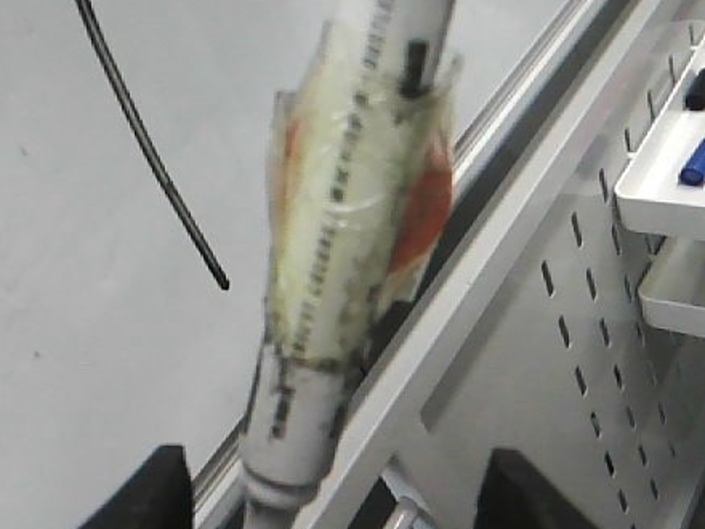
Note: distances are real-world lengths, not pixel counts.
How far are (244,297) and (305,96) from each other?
6.01 inches

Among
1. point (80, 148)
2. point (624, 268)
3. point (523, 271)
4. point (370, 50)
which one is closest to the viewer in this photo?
point (370, 50)

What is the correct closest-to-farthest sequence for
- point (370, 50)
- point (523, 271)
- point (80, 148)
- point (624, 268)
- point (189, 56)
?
point (370, 50), point (80, 148), point (189, 56), point (523, 271), point (624, 268)

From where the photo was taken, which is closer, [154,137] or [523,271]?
[154,137]

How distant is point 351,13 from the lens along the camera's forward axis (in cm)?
9.8

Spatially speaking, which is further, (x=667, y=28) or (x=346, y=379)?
(x=667, y=28)

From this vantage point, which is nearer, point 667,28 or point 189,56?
point 189,56

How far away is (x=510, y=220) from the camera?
368 millimetres

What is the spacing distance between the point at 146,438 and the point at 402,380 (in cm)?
12.3

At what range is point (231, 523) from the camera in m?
0.254

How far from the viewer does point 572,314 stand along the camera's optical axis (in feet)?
1.474

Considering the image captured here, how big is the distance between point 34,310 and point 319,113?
0.407 feet

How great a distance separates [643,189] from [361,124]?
0.420m

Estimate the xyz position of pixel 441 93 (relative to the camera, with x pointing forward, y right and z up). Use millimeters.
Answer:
(104, 12, 22)

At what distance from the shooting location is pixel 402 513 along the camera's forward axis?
0.337 meters

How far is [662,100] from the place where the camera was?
515mm

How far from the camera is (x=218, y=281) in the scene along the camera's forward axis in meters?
0.241

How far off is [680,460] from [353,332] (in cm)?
57.8

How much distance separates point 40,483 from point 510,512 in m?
0.148

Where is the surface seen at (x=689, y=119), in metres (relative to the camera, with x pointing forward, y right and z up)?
(0.524, 0.219, 0.094)

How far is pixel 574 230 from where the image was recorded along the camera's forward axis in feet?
1.445

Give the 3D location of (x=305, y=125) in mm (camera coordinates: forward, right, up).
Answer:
(103, -6, 18)

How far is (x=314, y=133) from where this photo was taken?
0.335 ft
